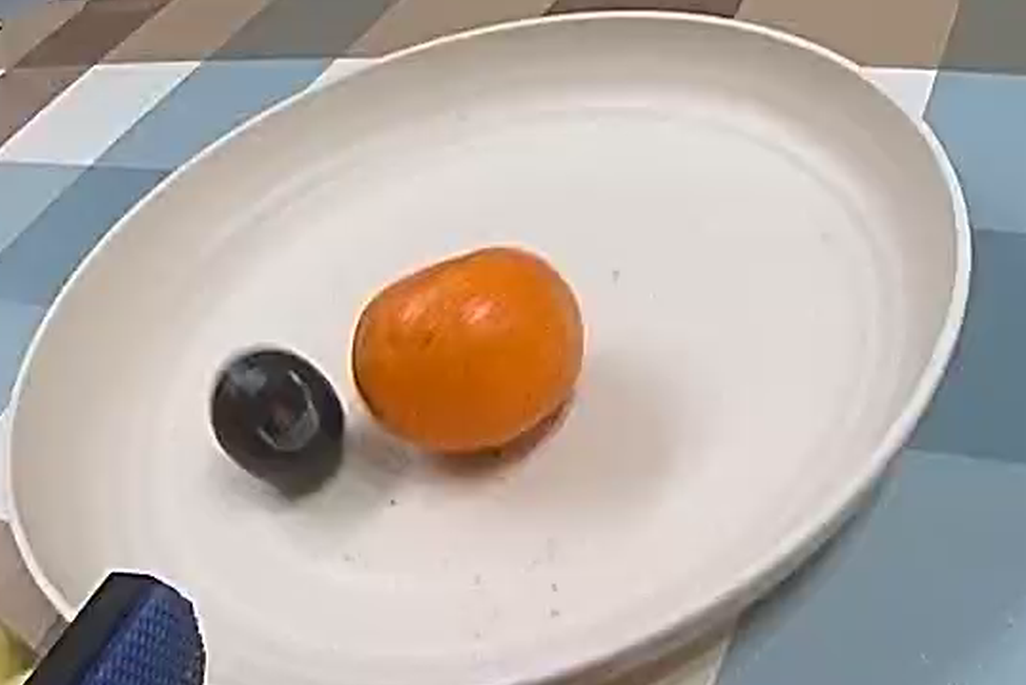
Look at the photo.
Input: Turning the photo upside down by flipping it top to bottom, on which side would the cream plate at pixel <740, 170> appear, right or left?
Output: right
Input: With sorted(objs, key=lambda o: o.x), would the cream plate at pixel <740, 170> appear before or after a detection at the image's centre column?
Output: after
